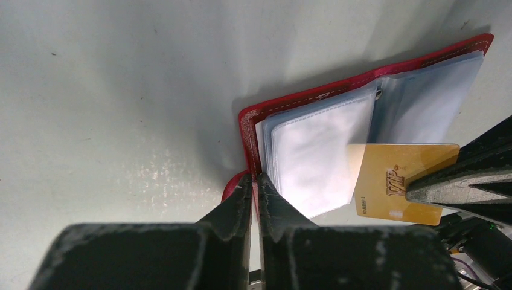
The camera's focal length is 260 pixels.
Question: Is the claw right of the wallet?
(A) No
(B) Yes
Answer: (A)

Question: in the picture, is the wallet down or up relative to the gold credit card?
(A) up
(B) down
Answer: (A)

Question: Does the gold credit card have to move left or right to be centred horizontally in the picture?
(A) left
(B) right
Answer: (A)

